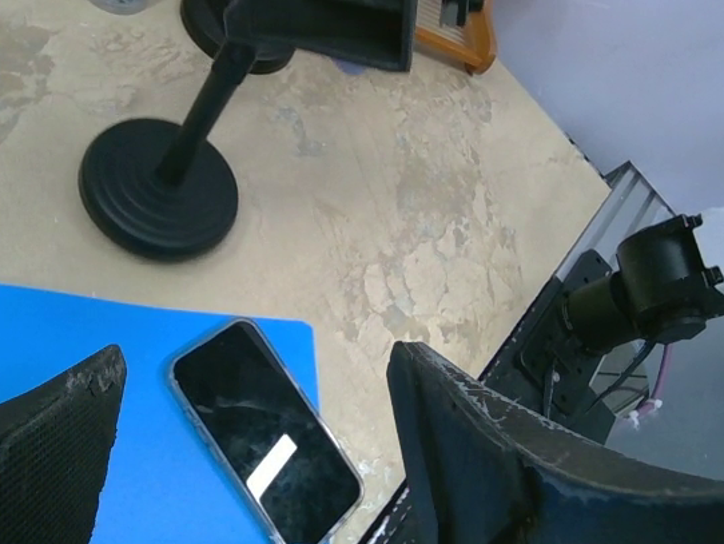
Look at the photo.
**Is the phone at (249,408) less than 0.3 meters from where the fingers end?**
Yep.

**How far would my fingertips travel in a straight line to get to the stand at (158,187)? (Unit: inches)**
About 11.2 inches.

